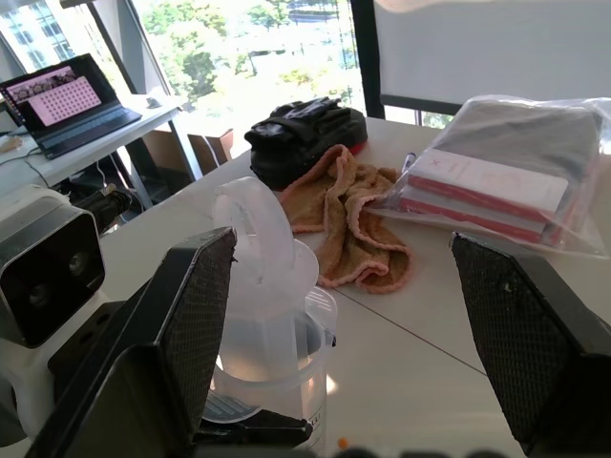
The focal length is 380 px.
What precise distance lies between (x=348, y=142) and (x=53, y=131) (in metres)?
1.32

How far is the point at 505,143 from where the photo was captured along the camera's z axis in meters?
0.48

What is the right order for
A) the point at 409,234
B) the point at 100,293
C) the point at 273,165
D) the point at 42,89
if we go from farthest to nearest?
1. the point at 42,89
2. the point at 273,165
3. the point at 409,234
4. the point at 100,293

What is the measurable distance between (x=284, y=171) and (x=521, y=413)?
0.55 meters

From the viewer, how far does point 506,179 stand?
16.65 inches

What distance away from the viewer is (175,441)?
69mm

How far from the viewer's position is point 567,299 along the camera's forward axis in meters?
0.06

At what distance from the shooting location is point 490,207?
0.41 meters

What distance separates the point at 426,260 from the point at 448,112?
63.2 cm

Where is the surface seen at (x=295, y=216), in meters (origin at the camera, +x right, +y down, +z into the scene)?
(-0.009, -0.017, 0.544)

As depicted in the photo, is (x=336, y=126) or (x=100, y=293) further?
(x=336, y=126)

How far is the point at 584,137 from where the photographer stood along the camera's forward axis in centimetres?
45.7

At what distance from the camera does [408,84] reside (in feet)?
3.26

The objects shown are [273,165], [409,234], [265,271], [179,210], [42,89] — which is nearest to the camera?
[265,271]

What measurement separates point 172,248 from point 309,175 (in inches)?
20.53

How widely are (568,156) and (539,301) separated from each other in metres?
0.47

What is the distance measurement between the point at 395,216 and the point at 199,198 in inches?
16.02

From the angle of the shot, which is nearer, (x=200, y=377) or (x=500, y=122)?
(x=200, y=377)

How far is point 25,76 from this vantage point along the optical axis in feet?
4.43

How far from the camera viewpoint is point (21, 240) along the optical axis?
0.12 metres

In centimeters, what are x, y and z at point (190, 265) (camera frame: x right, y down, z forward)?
(-2.1, 0.7, 7.3)

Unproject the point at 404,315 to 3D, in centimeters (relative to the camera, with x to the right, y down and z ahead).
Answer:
(10.5, 9.0, 38.4)
